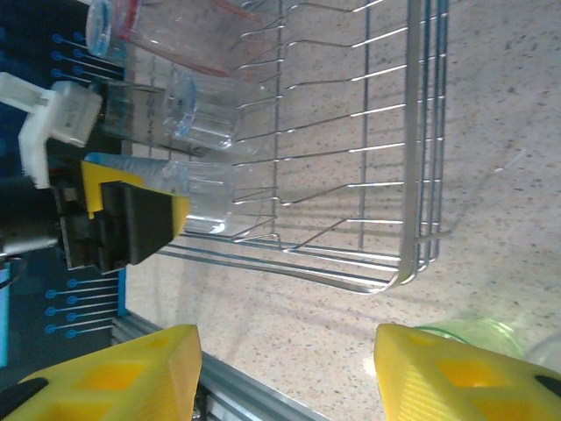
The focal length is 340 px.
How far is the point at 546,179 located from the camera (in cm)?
21.7

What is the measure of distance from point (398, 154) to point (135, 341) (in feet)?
0.86

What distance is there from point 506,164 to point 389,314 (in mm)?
148

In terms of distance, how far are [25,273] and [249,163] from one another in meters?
0.56

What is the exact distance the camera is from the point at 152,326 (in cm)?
64.4

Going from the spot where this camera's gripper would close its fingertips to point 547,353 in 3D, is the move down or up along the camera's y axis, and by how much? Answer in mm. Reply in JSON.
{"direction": "down", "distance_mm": 53}

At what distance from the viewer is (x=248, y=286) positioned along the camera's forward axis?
0.43 meters

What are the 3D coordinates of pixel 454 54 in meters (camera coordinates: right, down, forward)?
(0.132, -0.122, 0.260)

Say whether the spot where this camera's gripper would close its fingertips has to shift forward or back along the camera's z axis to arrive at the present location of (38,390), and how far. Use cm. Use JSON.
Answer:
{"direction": "back", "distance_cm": 3.3}

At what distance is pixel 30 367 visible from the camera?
686 millimetres

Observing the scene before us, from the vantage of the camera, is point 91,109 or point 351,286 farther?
point 351,286

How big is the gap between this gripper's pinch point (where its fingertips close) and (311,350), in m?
0.28

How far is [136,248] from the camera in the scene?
0.25 m

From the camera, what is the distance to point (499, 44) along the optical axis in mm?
238

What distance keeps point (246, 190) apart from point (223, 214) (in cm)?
8.9

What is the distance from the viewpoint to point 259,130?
427 millimetres

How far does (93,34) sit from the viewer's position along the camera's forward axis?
37.8 centimetres

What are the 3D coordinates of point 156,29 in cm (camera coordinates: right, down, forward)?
(-11.7, -17.3, 31.8)

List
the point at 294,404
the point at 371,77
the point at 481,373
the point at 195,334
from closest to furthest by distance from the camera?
1. the point at 481,373
2. the point at 195,334
3. the point at 371,77
4. the point at 294,404

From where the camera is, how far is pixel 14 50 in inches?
26.39

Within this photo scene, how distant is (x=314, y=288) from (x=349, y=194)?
4.14 inches

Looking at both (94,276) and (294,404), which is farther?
(94,276)

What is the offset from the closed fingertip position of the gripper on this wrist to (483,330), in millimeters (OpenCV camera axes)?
(130, 41, 128)

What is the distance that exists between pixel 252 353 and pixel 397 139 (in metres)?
0.30

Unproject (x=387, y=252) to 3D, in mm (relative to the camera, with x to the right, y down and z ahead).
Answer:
(91, 33, 297)

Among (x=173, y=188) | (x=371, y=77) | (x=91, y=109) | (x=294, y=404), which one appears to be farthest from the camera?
(x=294, y=404)

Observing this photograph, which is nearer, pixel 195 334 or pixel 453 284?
pixel 195 334
